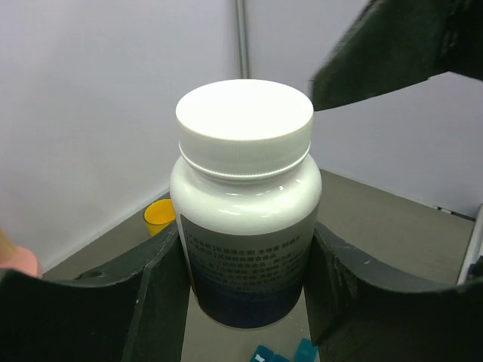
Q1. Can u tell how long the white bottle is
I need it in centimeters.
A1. 8.9 cm

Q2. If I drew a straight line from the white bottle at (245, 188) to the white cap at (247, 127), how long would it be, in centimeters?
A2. 1.7 cm

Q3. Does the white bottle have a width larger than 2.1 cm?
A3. yes

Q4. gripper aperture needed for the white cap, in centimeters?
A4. 3.4 cm

